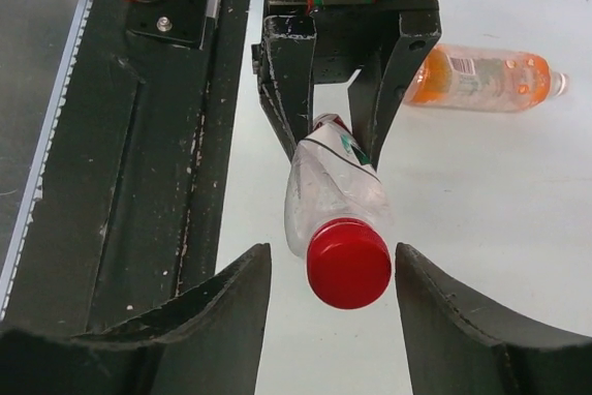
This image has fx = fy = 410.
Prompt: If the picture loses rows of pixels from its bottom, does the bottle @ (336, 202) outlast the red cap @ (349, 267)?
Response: yes

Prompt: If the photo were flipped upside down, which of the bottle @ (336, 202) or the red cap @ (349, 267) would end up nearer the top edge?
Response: the red cap

